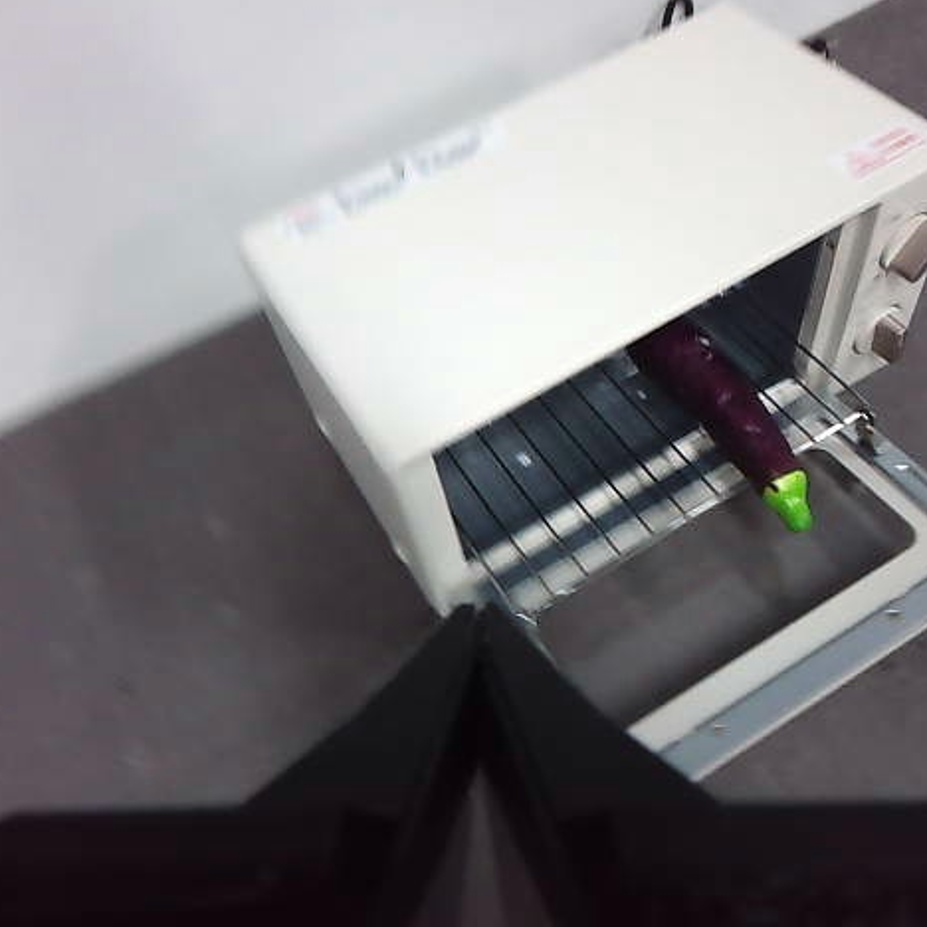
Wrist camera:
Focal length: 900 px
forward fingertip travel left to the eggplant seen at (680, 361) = 41.2 cm
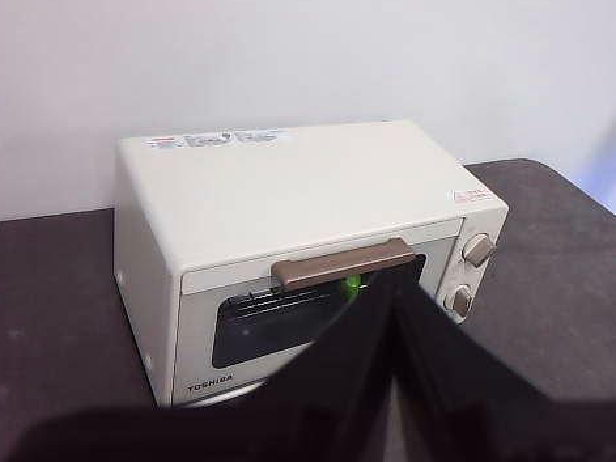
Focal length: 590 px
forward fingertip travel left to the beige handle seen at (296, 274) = 33.1 cm
